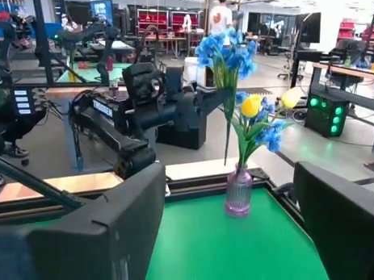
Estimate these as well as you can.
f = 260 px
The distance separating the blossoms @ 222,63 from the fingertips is 16.1 in.
